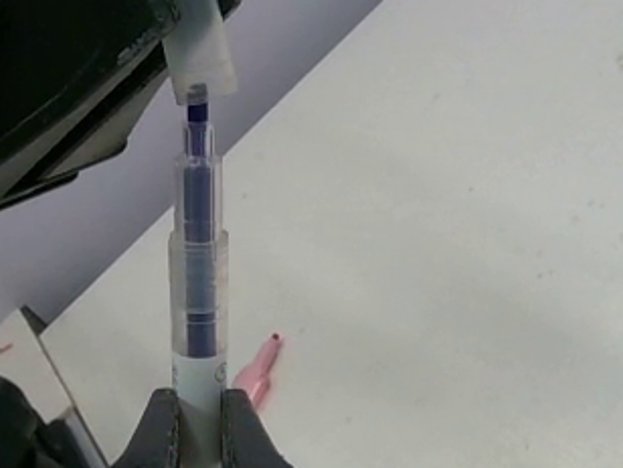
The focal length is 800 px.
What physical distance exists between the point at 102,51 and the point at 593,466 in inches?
13.88

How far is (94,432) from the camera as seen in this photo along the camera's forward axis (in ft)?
1.986

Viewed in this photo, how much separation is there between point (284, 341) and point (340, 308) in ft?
0.154

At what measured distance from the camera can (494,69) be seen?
0.656m

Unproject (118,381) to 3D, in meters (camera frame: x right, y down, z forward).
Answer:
(-0.158, 0.121, 0.634)

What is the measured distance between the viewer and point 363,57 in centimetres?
77.4

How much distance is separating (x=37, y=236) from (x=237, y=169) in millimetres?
209

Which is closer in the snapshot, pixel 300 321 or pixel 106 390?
pixel 300 321

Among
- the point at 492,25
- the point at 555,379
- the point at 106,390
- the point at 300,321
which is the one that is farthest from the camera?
the point at 492,25

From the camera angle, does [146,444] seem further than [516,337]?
No

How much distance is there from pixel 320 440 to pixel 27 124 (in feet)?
1.262

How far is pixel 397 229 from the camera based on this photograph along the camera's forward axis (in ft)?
1.923

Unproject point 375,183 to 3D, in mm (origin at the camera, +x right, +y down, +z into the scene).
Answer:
(48, -38, 636)

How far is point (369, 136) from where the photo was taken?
2.241ft

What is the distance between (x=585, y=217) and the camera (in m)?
0.508

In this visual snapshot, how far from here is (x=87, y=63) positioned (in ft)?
0.415

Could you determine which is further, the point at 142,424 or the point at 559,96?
the point at 559,96

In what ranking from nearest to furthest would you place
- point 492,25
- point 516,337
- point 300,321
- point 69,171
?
1. point 69,171
2. point 516,337
3. point 300,321
4. point 492,25

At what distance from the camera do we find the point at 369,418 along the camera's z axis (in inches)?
19.06

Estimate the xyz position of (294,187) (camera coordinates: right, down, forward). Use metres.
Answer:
(-0.016, -0.039, 0.690)

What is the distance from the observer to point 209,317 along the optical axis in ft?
0.400

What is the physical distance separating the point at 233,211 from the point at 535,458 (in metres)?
0.375

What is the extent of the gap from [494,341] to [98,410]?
32.2 centimetres
